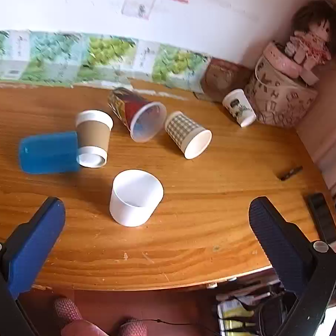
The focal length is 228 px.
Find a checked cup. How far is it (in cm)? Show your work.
Pixel: (187, 134)
Edge pixels: (164, 123), (205, 149)
Span in pixels = sqrt((205 - 164)^2 + (149 - 123)^2) = 49 px
True span: about 10.2 cm
Distance = focal length * true span / span in pixels = 228 * 10.2 / 49 = 47.5 cm
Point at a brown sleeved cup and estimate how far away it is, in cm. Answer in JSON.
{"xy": [92, 139], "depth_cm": 37.1}
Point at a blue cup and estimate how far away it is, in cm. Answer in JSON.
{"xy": [49, 152], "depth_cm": 33.3}
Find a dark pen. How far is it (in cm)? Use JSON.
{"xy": [291, 172], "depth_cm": 51.1}
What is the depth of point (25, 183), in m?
0.338
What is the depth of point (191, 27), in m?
0.558
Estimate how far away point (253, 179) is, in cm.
47.8
